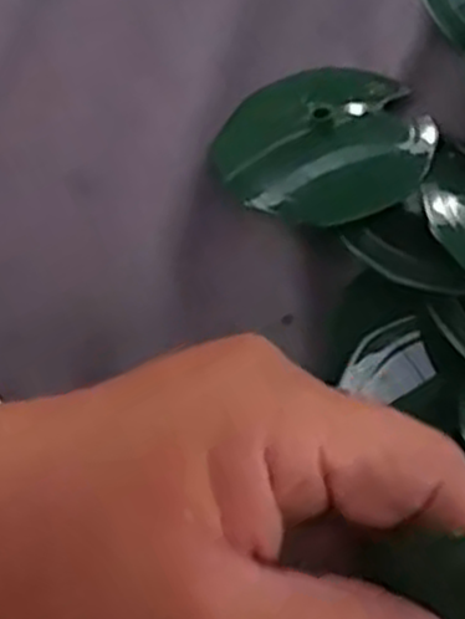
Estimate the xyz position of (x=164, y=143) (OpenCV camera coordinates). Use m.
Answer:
(-0.025, -0.062, 0.341)

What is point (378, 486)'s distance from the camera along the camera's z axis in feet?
0.63

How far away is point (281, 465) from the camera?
189 mm

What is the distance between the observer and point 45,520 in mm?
196

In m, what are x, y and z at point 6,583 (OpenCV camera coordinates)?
(-0.046, 0.054, 0.198)

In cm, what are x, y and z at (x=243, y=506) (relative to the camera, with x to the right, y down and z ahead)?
(0.2, 3.8, 19.4)

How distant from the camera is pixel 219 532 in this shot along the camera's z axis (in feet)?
0.63

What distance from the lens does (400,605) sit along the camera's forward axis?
0.673ft

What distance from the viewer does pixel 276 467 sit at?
0.621 ft

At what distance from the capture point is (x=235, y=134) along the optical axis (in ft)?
1.19

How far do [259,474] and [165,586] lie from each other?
28 millimetres

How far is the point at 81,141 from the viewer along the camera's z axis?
0.34 metres

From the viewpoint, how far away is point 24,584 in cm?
19.5
